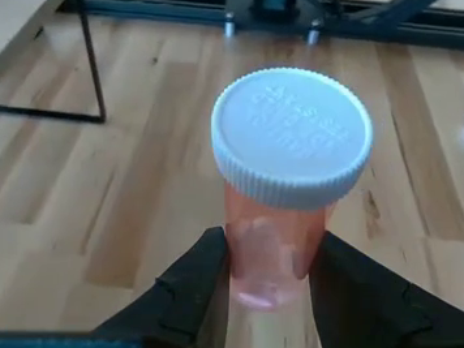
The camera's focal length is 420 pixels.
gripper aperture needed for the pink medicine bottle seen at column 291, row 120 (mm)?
About 24 millimetres across.
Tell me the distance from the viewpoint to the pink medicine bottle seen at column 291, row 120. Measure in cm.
Depth: 7.1 centimetres.
